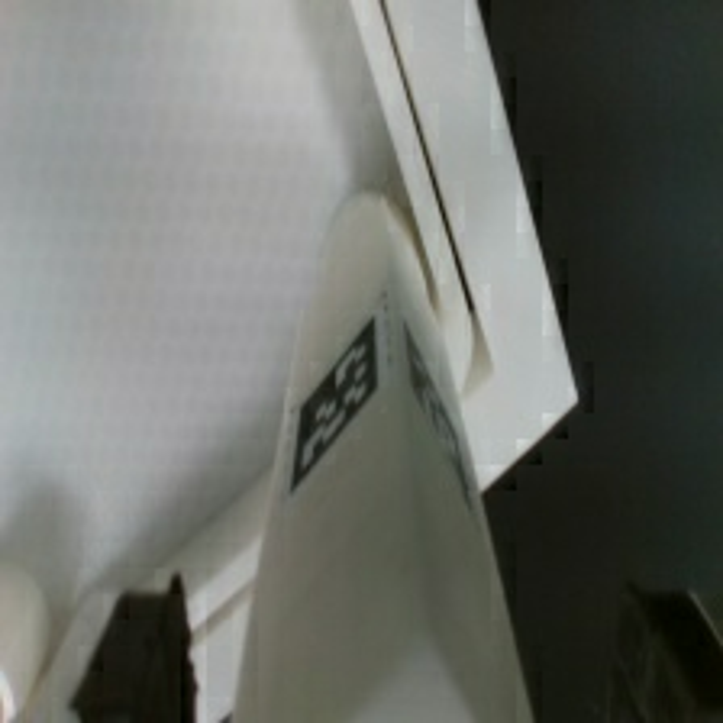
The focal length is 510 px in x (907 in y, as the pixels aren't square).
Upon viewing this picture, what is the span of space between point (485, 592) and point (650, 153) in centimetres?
13.5

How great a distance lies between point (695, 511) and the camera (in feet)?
0.670

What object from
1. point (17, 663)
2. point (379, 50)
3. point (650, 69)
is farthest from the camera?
point (17, 663)

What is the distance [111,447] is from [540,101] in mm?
165

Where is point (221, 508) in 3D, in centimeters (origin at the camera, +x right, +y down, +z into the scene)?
(-5.6, 3.3, 19.5)

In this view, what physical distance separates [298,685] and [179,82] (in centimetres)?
13.1

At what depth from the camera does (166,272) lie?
6.85 inches

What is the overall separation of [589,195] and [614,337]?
33 millimetres

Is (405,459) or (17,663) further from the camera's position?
(17,663)

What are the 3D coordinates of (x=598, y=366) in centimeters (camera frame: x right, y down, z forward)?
(8.5, 0.2, 18.8)

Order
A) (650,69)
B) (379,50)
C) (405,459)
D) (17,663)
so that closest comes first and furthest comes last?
(405,459)
(379,50)
(650,69)
(17,663)

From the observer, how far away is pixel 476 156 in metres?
0.141

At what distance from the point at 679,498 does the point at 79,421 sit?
22.9 centimetres

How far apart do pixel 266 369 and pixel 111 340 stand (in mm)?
53

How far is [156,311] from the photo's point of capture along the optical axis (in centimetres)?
17.7

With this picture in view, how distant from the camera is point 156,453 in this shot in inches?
7.44

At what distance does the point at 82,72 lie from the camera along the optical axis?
15.9 centimetres

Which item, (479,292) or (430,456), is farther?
(479,292)

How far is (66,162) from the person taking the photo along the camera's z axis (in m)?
0.165

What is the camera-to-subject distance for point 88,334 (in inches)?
6.99

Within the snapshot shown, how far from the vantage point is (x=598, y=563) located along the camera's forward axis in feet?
0.684

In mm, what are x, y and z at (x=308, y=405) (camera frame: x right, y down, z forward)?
(-12, 6, 108)

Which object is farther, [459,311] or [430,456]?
[459,311]
